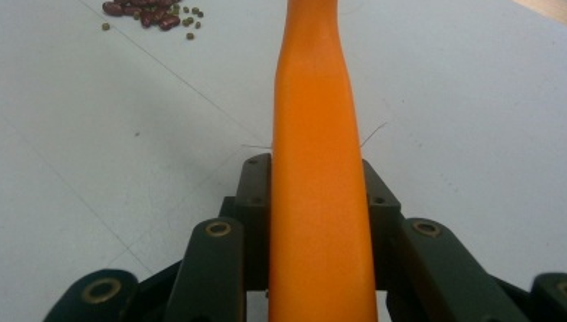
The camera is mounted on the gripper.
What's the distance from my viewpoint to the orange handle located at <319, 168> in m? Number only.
0.078
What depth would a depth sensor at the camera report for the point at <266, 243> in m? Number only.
0.078
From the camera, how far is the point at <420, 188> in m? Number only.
0.190
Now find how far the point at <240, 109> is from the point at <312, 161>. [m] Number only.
0.133
